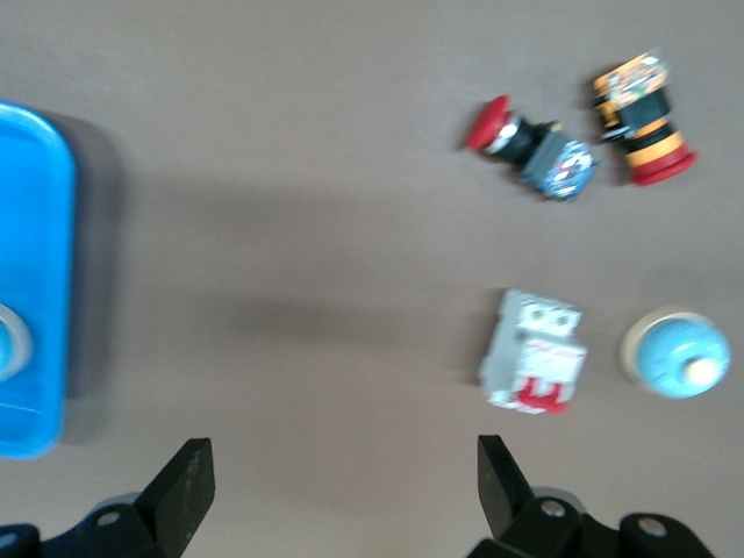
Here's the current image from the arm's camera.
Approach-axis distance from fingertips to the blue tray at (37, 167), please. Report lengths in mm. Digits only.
169

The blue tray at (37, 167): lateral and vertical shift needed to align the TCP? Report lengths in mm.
226 left, then 121 up

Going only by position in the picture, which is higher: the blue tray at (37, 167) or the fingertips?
the blue tray at (37, 167)

